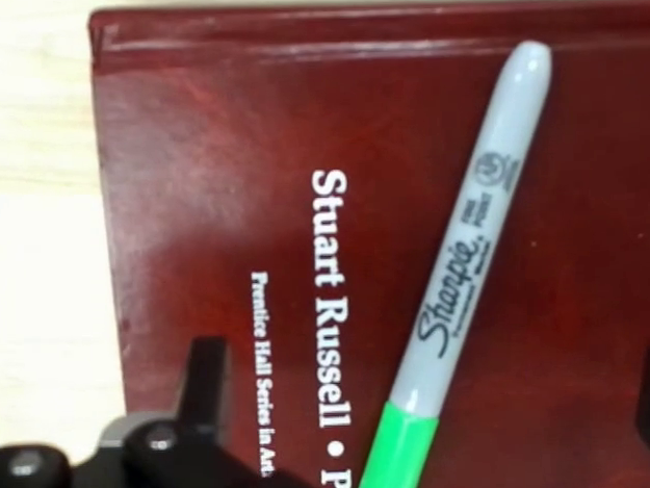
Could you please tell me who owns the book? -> I can't tell from the photo.
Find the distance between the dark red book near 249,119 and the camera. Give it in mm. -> I'd say 177 mm.
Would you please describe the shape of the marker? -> The marker is long and slender, with a rounded end.
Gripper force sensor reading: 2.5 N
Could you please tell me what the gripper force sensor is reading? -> The gripper force sensor is reading 2.5 N.
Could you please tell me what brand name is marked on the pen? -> The pen is marked with the brand name Sharpie.
